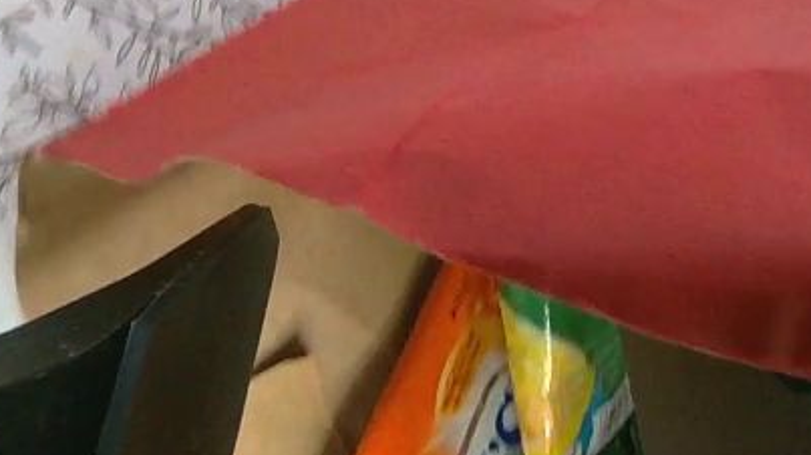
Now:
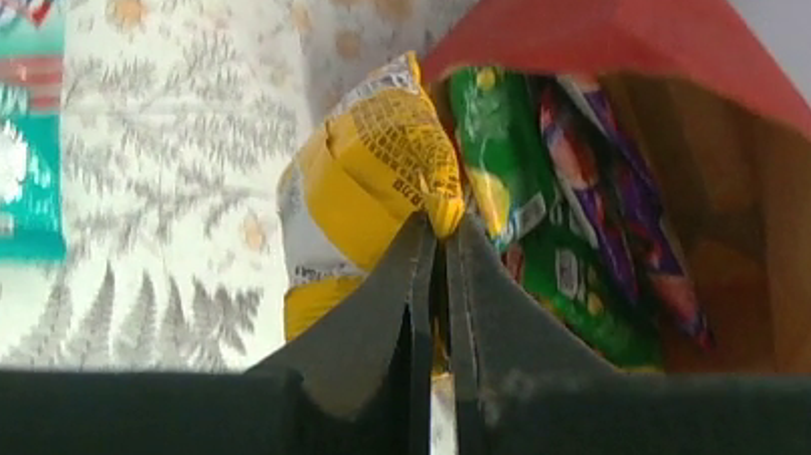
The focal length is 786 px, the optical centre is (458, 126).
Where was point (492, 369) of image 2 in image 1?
on the gripper
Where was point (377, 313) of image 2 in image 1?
on the gripper
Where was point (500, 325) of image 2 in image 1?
on the gripper
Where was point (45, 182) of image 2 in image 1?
out of view
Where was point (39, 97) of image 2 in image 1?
out of view
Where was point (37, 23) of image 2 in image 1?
out of view
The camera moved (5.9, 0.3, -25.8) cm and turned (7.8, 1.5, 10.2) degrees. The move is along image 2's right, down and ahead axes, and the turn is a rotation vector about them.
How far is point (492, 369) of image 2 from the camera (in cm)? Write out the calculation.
In image 1: it moves with the camera, so can't triangulate
Estimated depth: about 7.5 cm
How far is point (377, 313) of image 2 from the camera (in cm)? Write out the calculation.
In image 1: it moves with the camera, so can't triangulate
Estimated depth: about 9.3 cm
